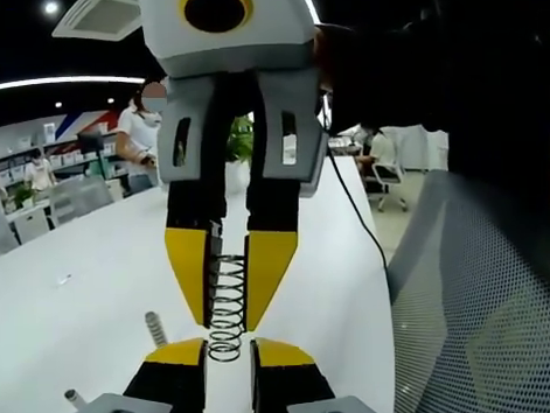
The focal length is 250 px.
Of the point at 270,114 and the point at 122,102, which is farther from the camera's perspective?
the point at 122,102

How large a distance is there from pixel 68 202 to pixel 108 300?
250.6 cm

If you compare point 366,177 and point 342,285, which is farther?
point 366,177

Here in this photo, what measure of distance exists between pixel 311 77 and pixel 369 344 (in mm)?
249

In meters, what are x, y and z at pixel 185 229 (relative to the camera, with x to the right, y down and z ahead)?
(-0.040, 0.010, 0.105)

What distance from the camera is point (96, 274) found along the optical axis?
1.284 feet

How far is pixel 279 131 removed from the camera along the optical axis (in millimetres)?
112

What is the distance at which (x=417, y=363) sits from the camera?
0.593 feet

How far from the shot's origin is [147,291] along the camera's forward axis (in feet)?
1.121

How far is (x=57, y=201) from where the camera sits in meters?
1.908

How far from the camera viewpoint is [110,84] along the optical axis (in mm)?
4410

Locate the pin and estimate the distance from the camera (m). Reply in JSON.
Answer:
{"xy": [154, 327], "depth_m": 0.204}

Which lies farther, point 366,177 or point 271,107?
point 366,177

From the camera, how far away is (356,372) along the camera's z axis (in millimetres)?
187

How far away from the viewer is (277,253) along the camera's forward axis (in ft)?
0.337

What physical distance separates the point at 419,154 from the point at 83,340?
17.749 feet

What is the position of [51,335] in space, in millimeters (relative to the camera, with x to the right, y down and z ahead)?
(-314, 184, 208)

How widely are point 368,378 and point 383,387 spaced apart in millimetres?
19
